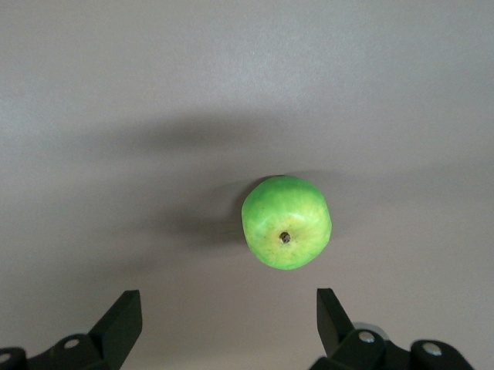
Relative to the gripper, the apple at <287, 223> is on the right.
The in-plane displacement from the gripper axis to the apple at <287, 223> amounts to 4.2 cm right and 2.1 cm up.
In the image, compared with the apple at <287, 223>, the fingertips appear lower.
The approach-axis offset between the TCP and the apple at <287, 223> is 7.8 cm.
